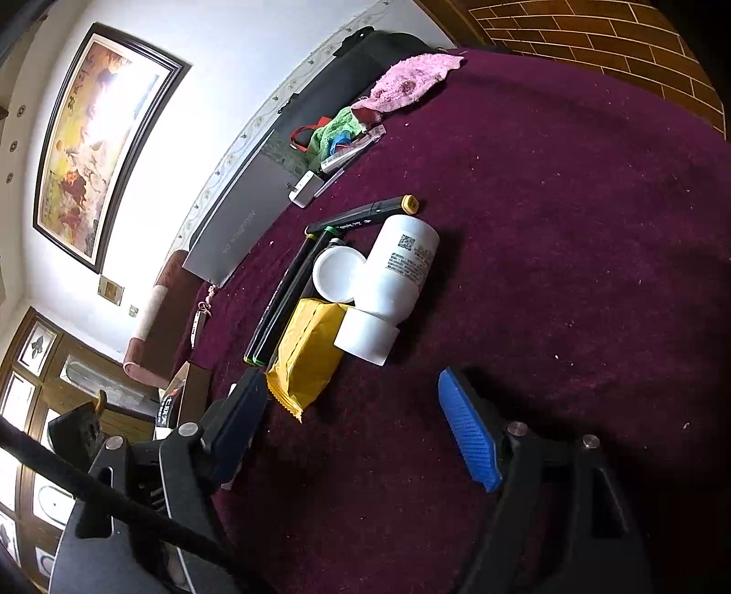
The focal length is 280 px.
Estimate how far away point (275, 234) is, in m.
0.42
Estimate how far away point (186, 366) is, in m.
0.35
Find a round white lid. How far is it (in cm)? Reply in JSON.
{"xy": [338, 274], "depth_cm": 16.8}
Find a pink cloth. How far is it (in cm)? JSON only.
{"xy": [411, 78], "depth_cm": 26.6}
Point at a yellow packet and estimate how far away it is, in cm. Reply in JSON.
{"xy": [306, 357], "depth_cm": 16.6}
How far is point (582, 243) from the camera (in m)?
0.09
